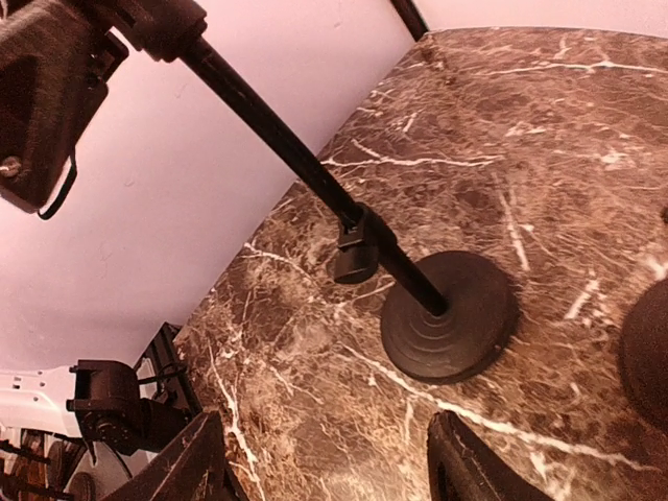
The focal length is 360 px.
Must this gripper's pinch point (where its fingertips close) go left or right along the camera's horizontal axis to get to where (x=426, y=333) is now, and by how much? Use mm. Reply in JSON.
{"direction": "right", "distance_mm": 77}

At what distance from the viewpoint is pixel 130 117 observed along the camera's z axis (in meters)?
0.416

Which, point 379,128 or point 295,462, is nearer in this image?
point 295,462

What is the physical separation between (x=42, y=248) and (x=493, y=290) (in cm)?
55.4

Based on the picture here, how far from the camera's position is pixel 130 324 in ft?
1.691

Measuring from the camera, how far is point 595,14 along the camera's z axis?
1.061ft

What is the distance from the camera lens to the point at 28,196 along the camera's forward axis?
3.95 inches

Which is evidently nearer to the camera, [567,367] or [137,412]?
[567,367]

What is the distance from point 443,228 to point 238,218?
0.337 m

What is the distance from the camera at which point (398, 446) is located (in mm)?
243

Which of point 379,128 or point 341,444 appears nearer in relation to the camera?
point 341,444

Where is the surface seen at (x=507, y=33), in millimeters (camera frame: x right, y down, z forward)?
(278, -330, 424)

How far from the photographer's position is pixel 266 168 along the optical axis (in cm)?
55.1

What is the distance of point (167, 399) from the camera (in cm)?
41.3

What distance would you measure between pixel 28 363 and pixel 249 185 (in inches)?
19.04

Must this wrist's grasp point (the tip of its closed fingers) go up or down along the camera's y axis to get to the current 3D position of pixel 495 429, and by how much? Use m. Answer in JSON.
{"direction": "down", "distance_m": 0.072}

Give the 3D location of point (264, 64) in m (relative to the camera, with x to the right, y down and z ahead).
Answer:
(-0.091, -0.284, 0.488)

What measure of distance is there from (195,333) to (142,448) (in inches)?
7.53

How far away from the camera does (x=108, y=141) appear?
1.344 feet

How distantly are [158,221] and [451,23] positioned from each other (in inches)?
24.22

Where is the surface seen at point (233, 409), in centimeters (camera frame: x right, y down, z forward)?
(-10.1, 17.5, 36.1)

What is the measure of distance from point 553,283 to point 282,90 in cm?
46.2

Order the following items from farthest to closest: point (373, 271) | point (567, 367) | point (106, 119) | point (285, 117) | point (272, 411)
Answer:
point (285, 117), point (106, 119), point (272, 411), point (567, 367), point (373, 271)

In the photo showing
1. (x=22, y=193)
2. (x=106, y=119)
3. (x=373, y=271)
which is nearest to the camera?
(x=22, y=193)

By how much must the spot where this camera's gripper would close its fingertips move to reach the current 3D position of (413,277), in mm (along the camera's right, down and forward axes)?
(57, -35, 133)

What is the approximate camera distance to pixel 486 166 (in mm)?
333

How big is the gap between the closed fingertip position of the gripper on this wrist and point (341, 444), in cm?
20.9
